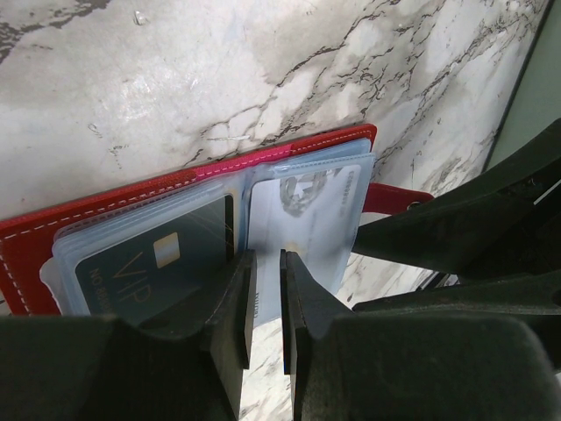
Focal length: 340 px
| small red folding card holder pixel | x=175, y=184 |
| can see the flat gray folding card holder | N |
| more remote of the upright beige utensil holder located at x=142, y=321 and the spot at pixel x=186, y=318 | upright beige utensil holder not found |
